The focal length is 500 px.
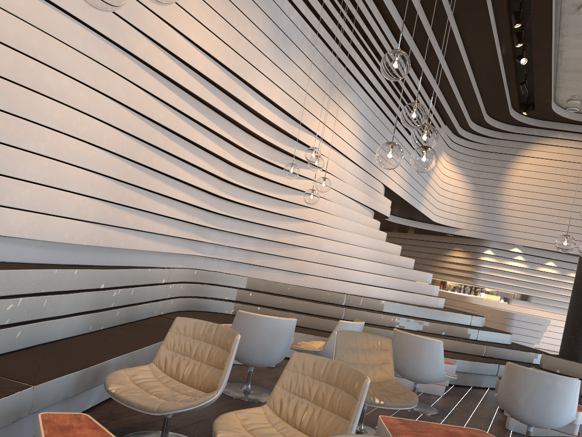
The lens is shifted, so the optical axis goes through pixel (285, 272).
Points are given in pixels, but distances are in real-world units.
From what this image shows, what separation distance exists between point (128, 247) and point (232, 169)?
1.75 metres

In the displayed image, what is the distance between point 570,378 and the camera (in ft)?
13.0

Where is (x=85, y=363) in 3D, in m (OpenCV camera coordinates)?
(-1.28, 0.58, 3.20)

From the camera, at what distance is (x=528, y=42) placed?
9472mm

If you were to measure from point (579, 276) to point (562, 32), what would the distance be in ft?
18.3

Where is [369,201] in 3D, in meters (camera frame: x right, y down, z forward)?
(1.41, -1.19, 8.41)

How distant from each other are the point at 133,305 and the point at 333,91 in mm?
3867

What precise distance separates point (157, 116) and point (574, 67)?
9.75m

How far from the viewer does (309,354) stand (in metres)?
2.87

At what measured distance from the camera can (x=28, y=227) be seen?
318cm

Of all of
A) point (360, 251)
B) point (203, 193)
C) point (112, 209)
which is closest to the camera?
point (112, 209)

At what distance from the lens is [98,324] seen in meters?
4.13

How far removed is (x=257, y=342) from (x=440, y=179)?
10.2 metres

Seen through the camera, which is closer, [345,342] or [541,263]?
[345,342]

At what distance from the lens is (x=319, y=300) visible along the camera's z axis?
22.9 feet

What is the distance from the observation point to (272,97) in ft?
17.6

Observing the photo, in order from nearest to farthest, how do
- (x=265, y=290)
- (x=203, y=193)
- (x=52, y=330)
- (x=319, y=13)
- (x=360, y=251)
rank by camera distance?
(x=52, y=330)
(x=203, y=193)
(x=319, y=13)
(x=265, y=290)
(x=360, y=251)

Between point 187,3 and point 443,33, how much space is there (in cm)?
625

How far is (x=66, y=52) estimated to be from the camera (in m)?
3.18

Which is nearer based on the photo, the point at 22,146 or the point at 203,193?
the point at 22,146

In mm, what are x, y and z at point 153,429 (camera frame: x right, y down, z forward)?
(-867, 1036, 3307)

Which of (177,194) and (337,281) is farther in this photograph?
(337,281)

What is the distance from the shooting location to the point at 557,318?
14372 millimetres
